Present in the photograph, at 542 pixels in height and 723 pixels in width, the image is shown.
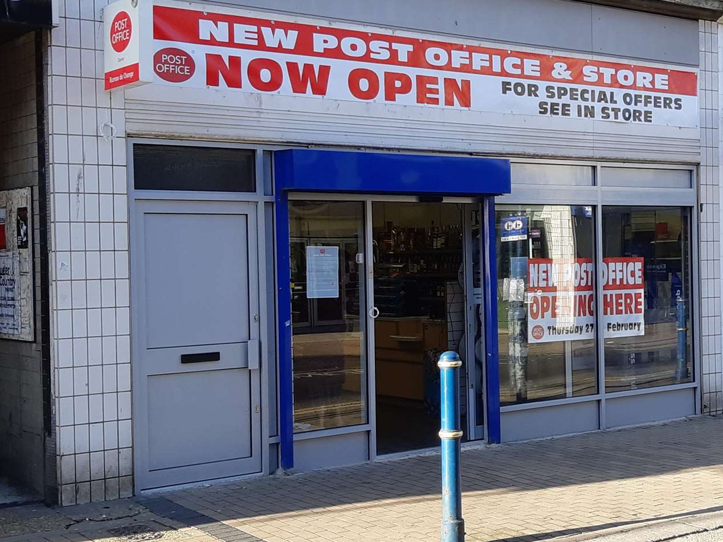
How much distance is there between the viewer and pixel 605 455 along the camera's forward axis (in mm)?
9486

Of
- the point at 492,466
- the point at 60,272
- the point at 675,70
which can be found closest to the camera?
the point at 60,272

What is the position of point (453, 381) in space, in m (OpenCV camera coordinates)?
(0.59, 0.70, 6.28)

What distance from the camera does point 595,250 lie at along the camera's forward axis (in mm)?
10812

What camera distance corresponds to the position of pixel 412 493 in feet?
26.3

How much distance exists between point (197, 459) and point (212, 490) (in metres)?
0.29

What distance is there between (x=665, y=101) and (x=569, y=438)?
13.3ft

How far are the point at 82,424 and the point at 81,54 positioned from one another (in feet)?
9.27

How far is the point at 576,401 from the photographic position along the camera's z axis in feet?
34.8

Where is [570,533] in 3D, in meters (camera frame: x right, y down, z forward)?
(1.44, 1.81, 6.81)

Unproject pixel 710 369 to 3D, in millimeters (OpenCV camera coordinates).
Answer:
(4156, 1172, 11694)

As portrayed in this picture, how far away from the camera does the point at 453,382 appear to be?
6.28m

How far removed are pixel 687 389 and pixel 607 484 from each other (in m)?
3.74

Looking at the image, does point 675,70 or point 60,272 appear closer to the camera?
point 60,272

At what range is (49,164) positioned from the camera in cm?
750

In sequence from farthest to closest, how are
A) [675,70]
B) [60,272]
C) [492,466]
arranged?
[675,70] → [492,466] → [60,272]

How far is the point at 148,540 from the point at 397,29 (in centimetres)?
511

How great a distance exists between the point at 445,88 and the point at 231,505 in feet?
14.6

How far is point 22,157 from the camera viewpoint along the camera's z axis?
794 centimetres

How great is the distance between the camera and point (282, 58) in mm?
8592

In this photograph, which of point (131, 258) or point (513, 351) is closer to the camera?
point (131, 258)

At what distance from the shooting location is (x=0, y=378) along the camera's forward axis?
8.46m

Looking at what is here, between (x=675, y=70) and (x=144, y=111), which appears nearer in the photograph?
(x=144, y=111)
